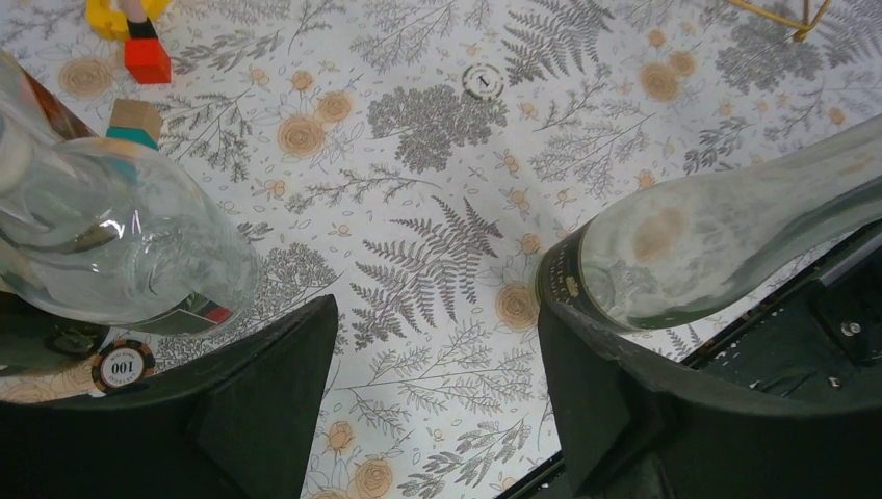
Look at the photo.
Suppose a cable pulls the poker chip @ (124, 363) and the open-necked wine bottle @ (681, 248) toward the lens at the same speed. Does the poker chip @ (124, 363) arrive first? no
Which statement about distance from the camera is false: the poker chip @ (124, 363) is nearer or the open-necked wine bottle @ (681, 248) is nearer? the poker chip is nearer
A stop to keep the poker chip @ (124, 363) from being shoved away by the gripper should go on which side of the poker chip @ (124, 363), right or left, in the camera's view? left
